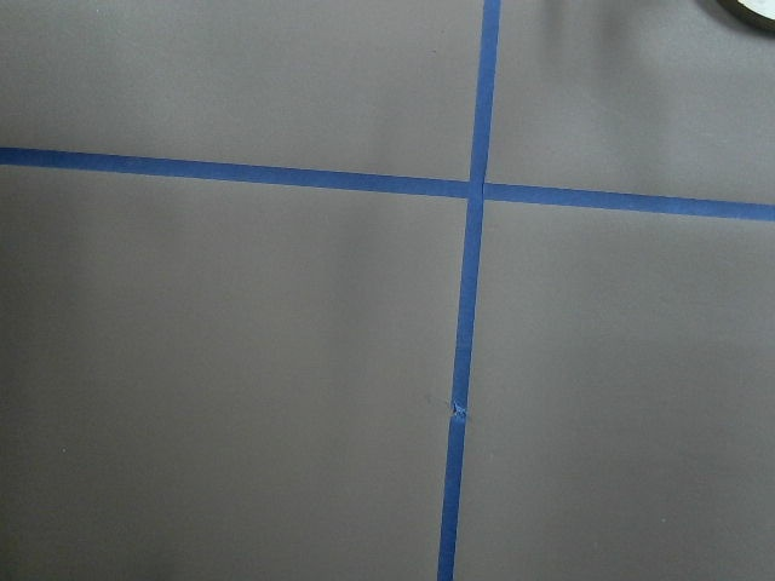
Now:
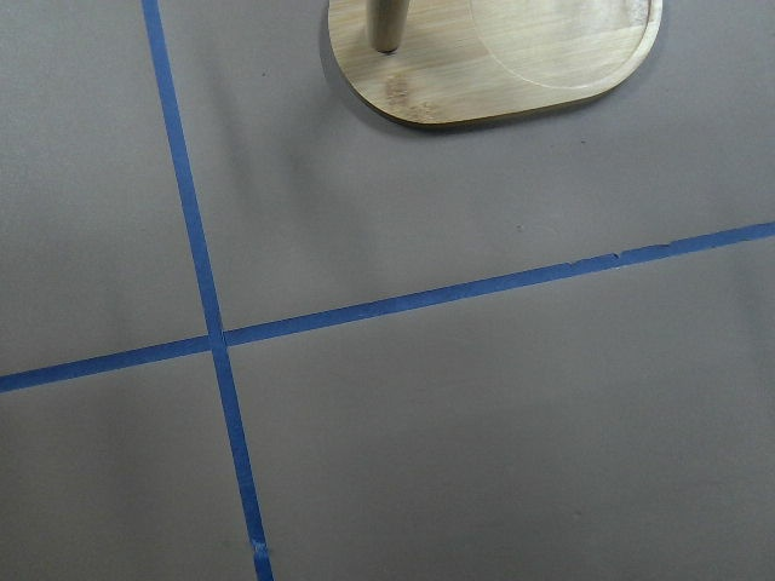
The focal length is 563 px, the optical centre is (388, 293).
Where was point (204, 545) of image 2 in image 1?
[405, 392]
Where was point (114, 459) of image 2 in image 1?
[341, 281]
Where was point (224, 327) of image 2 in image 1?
[487, 178]
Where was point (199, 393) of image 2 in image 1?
[443, 239]
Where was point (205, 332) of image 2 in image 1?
[466, 177]
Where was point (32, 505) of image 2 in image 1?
[247, 304]
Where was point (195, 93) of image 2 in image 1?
out of view
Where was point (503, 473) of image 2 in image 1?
[720, 408]
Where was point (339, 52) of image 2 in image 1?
out of view
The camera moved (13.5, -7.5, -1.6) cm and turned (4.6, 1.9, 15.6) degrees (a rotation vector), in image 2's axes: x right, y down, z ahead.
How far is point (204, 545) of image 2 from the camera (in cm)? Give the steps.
Match in image 1: (405, 392)
Lens distortion: small
Without the rotation = (405, 392) rotated by (-4.6, -1.9, -15.6) degrees = (419, 433)
Parallax in x = 419 - 204 = 215 px
Pixels from centre = 419 - 388 = 31 px
Depth = (focal length * move right - pixels from centre * move ahead) / parallax = (563 * 13.5 - 31 * (-1.6)) / 215 = (7600.5 - (-49.6)) / 215 = 7650.1 / 215 = 35.6 cm
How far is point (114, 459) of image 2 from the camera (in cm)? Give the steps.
Match in image 1: (341, 281)
Lens distortion: small
Without the rotation = (341, 281) rotated by (-4.6, -1.9, -15.6) degrees = (327, 341)
Parallax in x = 327 - 114 = 213 px
Pixels from centre = 327 - 388 = -61 px
Depth = (focal length * move right - pixels from centre * move ahead) / parallax = (563 * 13.5 - (-61) * (-1.6)) / 213 = (7600.5 - 97.6) / 213 = 7502.9 / 213 = 35.2 cm
